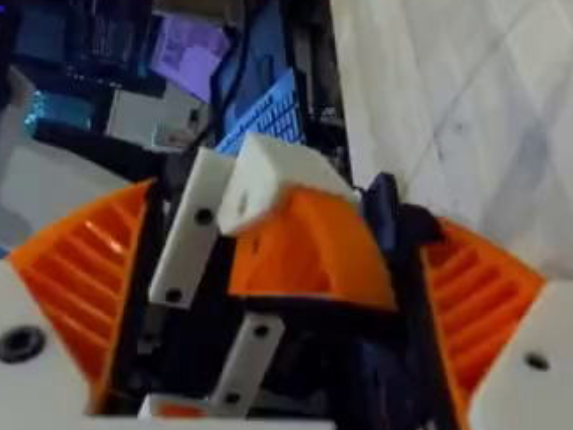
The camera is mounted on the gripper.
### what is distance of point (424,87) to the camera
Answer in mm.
503 millimetres

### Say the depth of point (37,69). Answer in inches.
128.8 inches

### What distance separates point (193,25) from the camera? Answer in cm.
187.6 centimetres

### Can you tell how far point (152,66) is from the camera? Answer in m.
2.081 metres

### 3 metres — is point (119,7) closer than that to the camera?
Yes

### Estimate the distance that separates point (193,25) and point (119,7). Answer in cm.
25.8 centimetres

